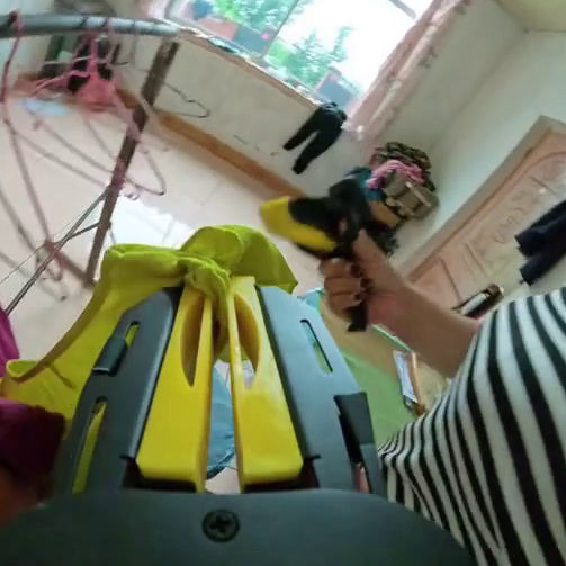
* **the point at (283, 84) z distance from camera:** 10 feet
* **the point at (286, 7)/the point at (263, 411) closer to camera:** The point at (263, 411)
* **closer: the point at (224, 57) or the point at (244, 132):** The point at (224, 57)
* **sensor-to-point at (174, 122) distance:** 11 feet
* **the point at (432, 194) depth:** 9 feet
